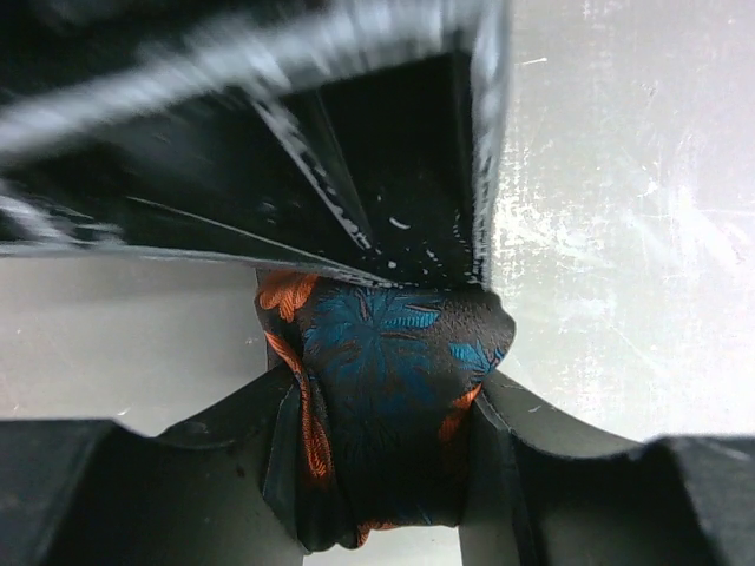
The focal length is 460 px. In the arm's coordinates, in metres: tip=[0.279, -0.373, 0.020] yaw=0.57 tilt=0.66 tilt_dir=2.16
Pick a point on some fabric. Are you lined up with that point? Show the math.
Fabric: pixel (389, 364)
Going straight down, the gripper lands at: (386, 342)
Error right in the picture ≈ 0.002 m
Error up in the picture ≈ 0.014 m, ignoring height (the point only appears below the landing spot because of the viewpoint)
Picture right, in the arm's axes = (cos(yaw), sin(yaw)) = (cos(0.57), sin(0.57)) = (0.842, 0.540)
Picture up, in the arm's axes = (-sin(yaw), cos(yaw)) = (-0.540, 0.842)
Move = error right · picture right + error up · picture up = 0.002 · (0.842, 0.540) + 0.014 · (-0.540, 0.842) = (-0.006, 0.013) m
Target = tip + move = (0.279, -0.373) + (-0.006, 0.013) = (0.273, -0.360) m
Length of the move = √((-0.006)² + 0.013²) = 0.014 m
Lined up (within 0.02 m)? 0.014 < 0.02, so yes
